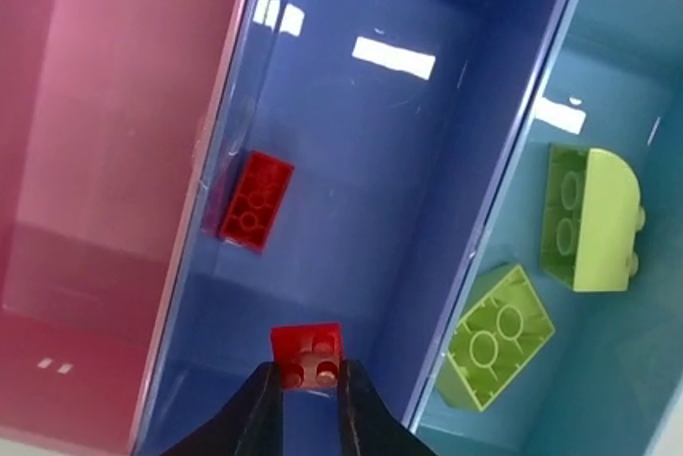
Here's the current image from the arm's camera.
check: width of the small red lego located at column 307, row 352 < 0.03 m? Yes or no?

yes

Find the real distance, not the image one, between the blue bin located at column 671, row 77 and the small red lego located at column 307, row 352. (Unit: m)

0.171 m

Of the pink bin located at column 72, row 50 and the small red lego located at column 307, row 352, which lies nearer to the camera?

the small red lego

